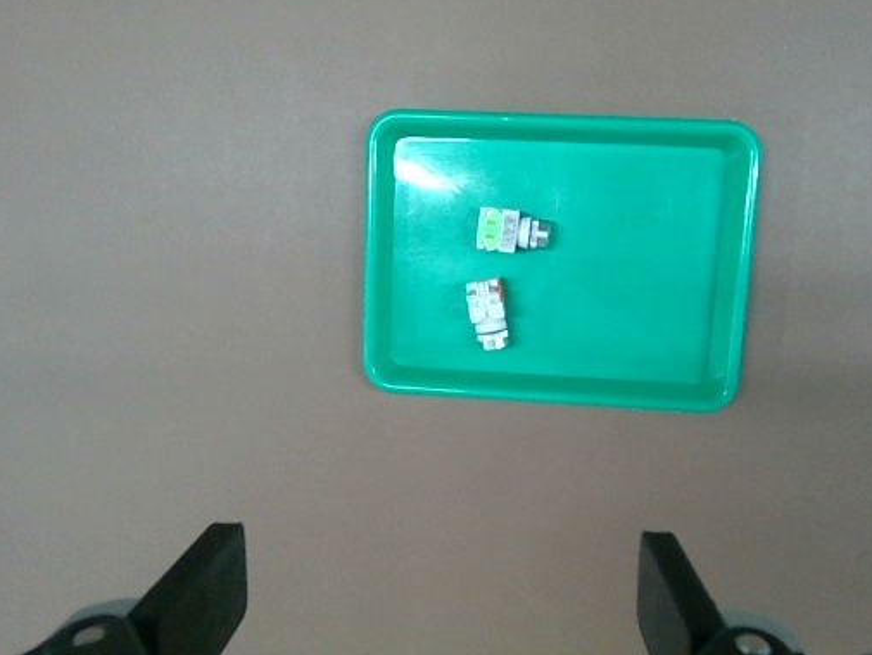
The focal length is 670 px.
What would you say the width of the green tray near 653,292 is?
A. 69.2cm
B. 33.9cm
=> B.
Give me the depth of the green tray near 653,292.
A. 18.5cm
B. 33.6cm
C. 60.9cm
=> C.
